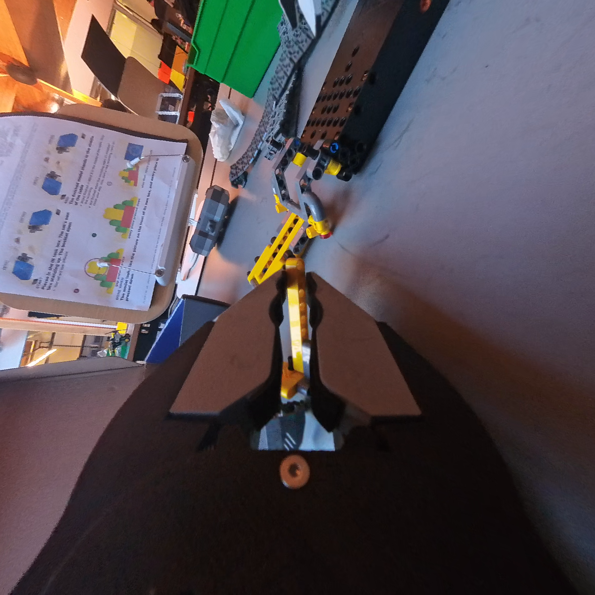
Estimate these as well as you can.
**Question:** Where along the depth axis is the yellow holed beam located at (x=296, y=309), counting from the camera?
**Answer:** Around 0.14 metres

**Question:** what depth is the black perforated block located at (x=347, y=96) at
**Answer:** Around 0.15 metres

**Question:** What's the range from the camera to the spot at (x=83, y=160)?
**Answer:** Around 0.39 metres

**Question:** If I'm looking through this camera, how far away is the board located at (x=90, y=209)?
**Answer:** Around 0.38 metres

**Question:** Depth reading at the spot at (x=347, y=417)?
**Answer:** Around 0.07 metres

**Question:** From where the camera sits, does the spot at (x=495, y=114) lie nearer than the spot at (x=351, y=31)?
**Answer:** Yep

